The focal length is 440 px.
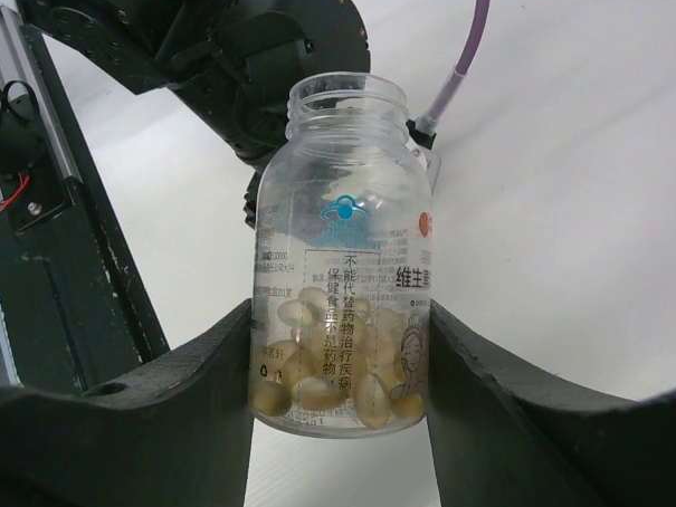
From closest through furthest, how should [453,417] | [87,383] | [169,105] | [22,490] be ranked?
[22,490] < [453,417] < [87,383] < [169,105]

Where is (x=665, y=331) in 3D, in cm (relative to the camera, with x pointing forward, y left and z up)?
(35.2, -27.0, -6.4)

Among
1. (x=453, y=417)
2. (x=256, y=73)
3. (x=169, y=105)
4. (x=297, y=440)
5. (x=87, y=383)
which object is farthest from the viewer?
(x=169, y=105)

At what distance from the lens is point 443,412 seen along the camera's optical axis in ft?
0.35

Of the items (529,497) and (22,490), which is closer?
(22,490)

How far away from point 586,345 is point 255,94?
12.76 inches

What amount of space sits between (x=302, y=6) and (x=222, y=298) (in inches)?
11.63

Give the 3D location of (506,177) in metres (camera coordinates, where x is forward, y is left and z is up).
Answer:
(0.428, -0.166, 0.075)

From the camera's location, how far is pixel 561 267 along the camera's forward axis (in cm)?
38.7

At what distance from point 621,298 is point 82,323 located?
1.677 feet

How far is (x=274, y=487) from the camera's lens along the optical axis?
36.1cm

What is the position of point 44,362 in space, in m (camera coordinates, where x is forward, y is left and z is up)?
(0.433, 0.293, -0.109)

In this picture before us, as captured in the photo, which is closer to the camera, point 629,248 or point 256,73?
point 256,73

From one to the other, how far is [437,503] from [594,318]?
201 millimetres

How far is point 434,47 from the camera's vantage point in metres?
0.50

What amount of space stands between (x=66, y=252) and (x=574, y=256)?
0.52m

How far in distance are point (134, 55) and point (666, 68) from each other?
499 mm

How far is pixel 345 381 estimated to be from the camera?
10.2cm

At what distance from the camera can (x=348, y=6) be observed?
0.743 ft

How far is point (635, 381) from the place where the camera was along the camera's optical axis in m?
0.34

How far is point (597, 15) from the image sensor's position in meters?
0.48

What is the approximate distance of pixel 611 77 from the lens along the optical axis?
44.8 centimetres

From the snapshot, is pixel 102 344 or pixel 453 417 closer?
pixel 453 417
